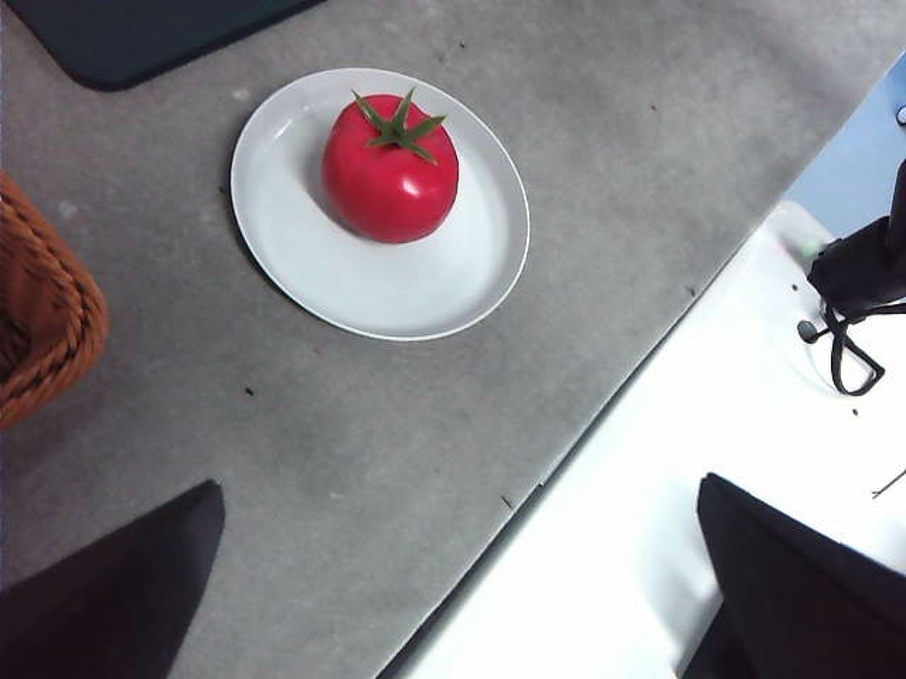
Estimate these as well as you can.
How far left or right should I steer the arm to line up with the tomato at (391, 163), in cm? A rough figure will do.
4 left

Along the line the hand is pointing, how far ahead of the fingertips does the plate at (426, 289) lie, in cm? A rough figure will do.
28

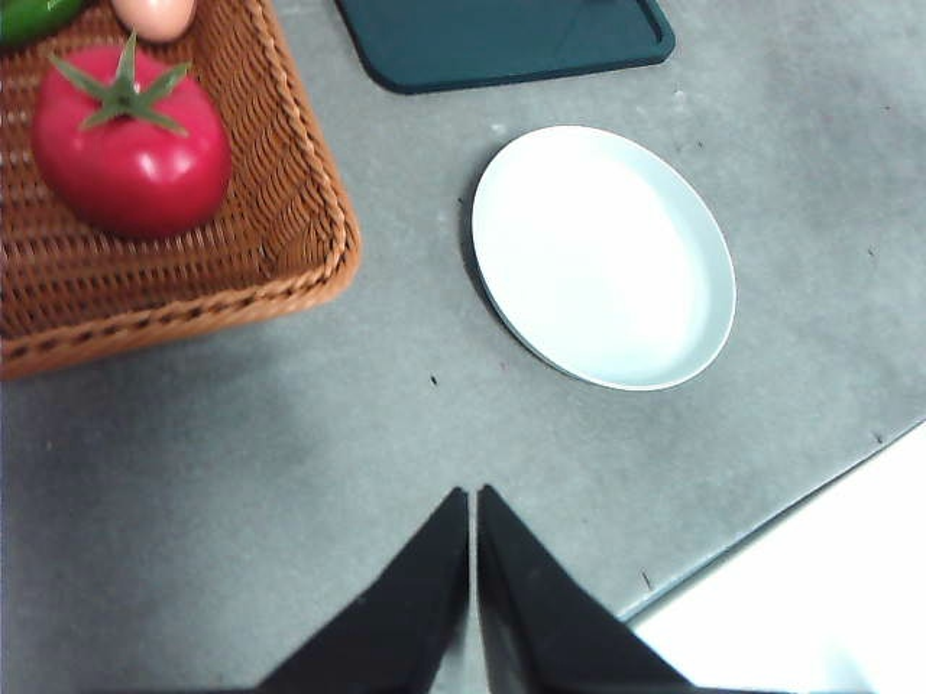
How far left or right should I steer the arm to line up with the glossy red tomato at (139, 180), in cm? A rough figure will do.
14 left

Along the line the hand is pointing, how far ahead of the fingertips does the plate at (605, 266) lie, in cm? A rough figure will do.
32

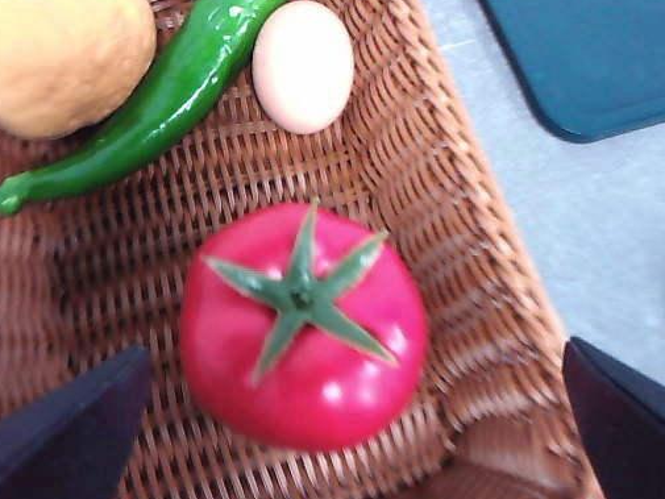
How far left or right should I steer the arm to line up with the wicker basket at (42, 291), in cm? A rough figure will do.
12 left

Along the line the hand is pointing, how far ahead of the fingertips does the green pepper at (207, 54) lie, in cm? A rough figure will do.
16

